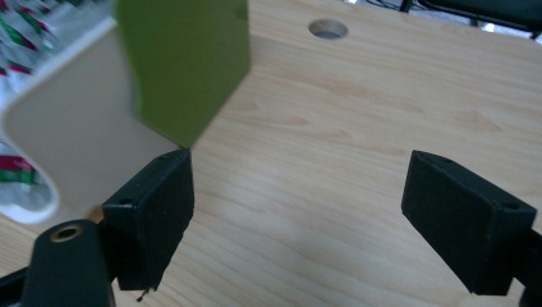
Input: i need the depth for the spot at pixel (513, 289)
In centimeters, please. No need to be exact. Leave out the unit.
Output: 17
Input: Depth check: is the spot at pixel (327, 293) in front of the spot at pixel (400, 216) from the camera's point of view? Reply YES or NO.
Output: YES
Input: distance from camera to the spot at pixel (325, 209)? In centimeters, please. No need to be exact. Leave out the unit.
Output: 20
Input: Find the depth of the spot at pixel (226, 236). In centimeters, please. No need to be exact. Leave out the unit.
Output: 18
Input: What is the depth value of the spot at pixel (467, 243)? In centimeters, please. No need to be exact. Leave out the unit.
Output: 7
